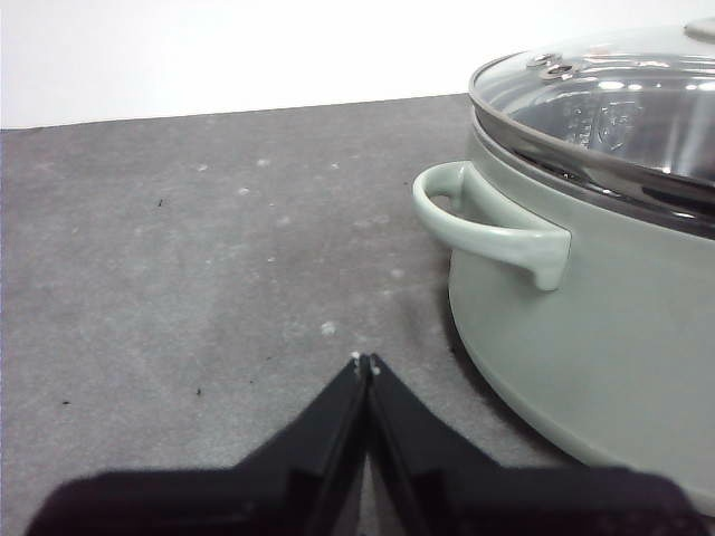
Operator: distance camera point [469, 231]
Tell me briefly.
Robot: About 18.0cm.
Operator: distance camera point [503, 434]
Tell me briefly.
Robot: About 25.2cm.
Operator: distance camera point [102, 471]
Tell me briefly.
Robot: About 24.6cm.
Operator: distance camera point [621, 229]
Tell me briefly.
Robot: About 16.1cm.
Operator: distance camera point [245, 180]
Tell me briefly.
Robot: About 52.0cm.
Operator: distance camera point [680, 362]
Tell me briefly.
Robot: About 16.4cm.
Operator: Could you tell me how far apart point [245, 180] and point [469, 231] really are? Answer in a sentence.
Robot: The distance is about 38.4cm.
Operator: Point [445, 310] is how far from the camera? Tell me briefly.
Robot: Estimated at 33.3cm.
